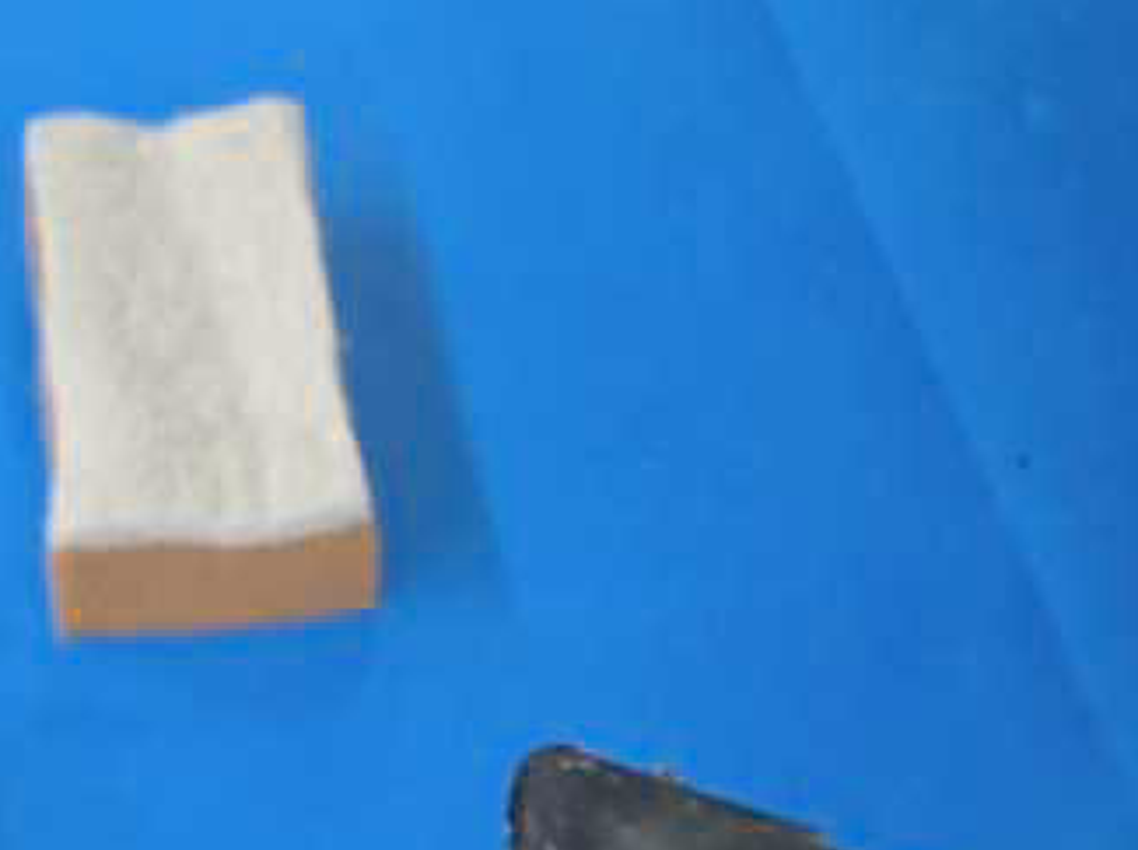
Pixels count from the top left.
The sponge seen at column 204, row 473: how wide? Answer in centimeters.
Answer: About 5.3 centimeters.
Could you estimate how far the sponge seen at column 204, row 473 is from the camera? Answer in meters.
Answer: About 0.391 meters.
